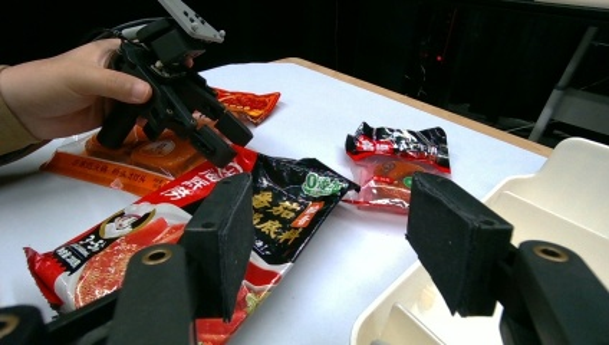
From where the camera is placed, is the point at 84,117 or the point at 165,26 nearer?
the point at 165,26

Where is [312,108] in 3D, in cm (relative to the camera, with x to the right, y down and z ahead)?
(1.3, -9.7, 47.6)

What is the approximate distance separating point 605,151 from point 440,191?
21.9 centimetres

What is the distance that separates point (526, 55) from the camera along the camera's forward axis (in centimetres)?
172.6

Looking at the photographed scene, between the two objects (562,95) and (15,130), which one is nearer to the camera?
(15,130)

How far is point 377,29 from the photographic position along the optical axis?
1522 mm

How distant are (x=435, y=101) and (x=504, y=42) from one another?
1.546 feet

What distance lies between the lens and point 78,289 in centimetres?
17.9

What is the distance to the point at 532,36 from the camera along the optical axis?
167.5 cm

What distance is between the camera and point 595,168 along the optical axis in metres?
0.223

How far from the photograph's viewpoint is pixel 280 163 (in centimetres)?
29.5

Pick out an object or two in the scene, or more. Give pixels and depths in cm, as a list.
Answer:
- packet (279, 209): 26.4 cm
- tray (568, 173): 23.5 cm

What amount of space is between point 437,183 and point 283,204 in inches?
7.36

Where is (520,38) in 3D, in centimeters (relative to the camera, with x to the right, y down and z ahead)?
(119.4, -74.1, 170.8)

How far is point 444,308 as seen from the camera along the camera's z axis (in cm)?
21.3

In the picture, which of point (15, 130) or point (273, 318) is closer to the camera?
point (273, 318)

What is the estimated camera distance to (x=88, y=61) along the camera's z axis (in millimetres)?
262
